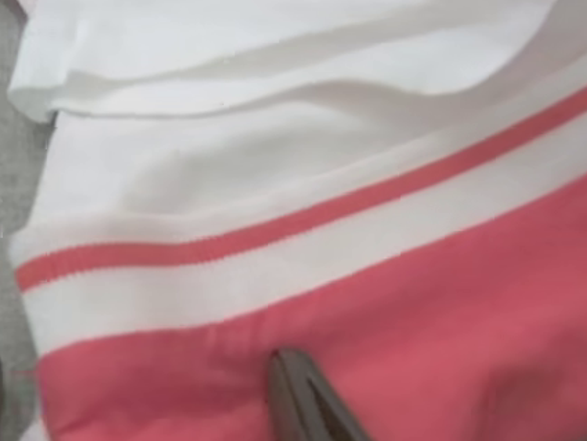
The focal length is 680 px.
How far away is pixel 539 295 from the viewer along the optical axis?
10.9cm

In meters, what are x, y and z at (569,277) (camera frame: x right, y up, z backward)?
(0.040, -0.009, -0.112)

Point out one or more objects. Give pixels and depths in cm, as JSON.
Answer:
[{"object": "garment", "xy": [564, 252], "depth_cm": 11.5}]

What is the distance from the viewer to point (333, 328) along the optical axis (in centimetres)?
10.3

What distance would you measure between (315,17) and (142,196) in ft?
0.17

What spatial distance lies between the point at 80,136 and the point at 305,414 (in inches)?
2.67

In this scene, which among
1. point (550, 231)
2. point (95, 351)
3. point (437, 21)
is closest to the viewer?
point (95, 351)

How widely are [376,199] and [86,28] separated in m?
0.07

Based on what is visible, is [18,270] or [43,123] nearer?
[18,270]

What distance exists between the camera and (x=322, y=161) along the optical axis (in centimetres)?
12.0

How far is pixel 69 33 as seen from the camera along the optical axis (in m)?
0.14

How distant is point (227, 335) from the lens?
0.322 ft

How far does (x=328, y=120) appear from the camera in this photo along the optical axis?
12.2 cm

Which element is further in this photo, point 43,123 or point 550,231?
point 43,123

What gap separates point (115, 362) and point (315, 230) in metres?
0.04

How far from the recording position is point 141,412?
0.292ft

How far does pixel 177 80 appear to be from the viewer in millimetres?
131

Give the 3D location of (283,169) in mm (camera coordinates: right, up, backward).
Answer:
(-2, 8, -118)
